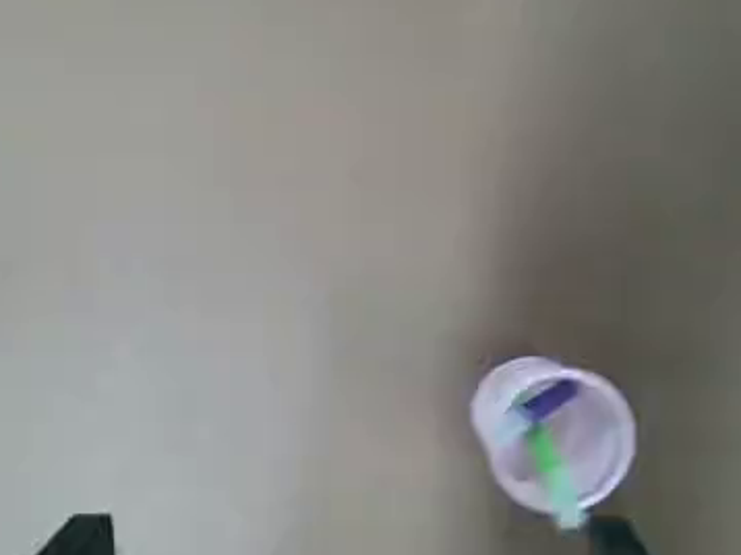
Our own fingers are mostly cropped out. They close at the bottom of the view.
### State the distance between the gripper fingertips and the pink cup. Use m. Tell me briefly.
Around 0.419m to the pink cup.

